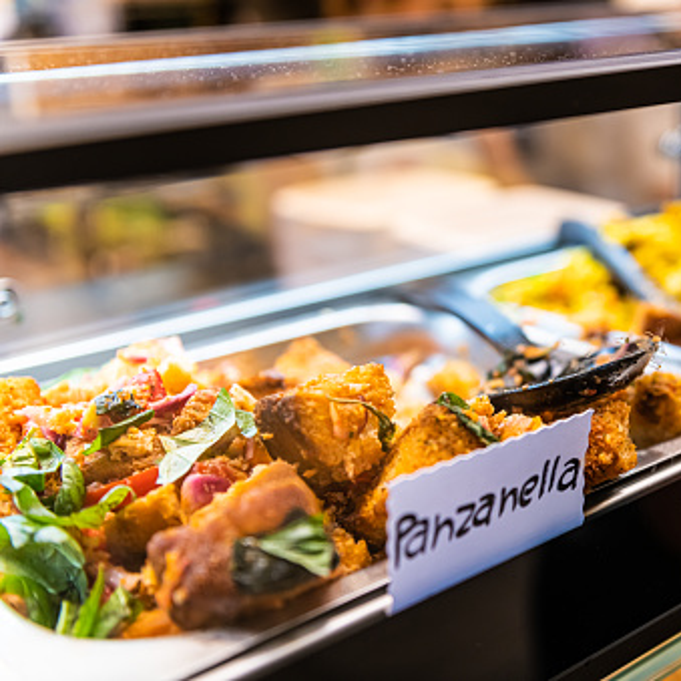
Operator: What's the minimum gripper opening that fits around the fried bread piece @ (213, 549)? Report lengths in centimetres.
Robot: About 4.9 centimetres.
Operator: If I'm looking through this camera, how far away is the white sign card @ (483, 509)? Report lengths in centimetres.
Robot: About 65.6 centimetres.
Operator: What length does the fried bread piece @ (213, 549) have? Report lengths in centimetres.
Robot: About 7.4 centimetres.
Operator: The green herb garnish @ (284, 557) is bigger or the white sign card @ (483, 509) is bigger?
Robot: The white sign card.
